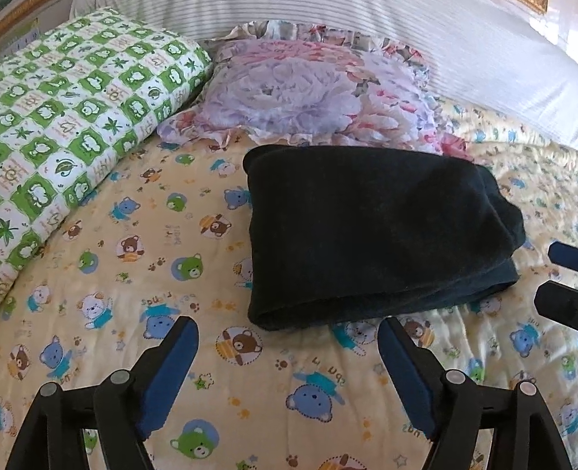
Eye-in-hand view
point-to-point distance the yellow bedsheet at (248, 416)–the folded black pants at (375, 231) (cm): 14.2
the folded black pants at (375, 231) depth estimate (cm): 17.6
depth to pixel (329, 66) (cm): 36.4
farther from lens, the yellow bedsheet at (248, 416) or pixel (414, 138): pixel (414, 138)
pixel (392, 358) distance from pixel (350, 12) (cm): 55.5
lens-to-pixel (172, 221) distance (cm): 25.3
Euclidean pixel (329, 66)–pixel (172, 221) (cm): 31.7
